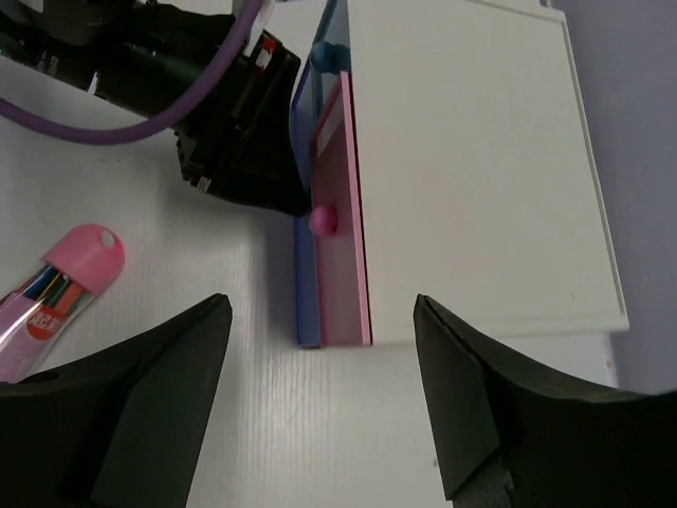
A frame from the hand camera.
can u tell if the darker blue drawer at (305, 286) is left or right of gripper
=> left
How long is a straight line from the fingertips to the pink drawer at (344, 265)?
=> 7.7 centimeters
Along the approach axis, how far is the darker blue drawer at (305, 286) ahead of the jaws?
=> 10.6 centimeters
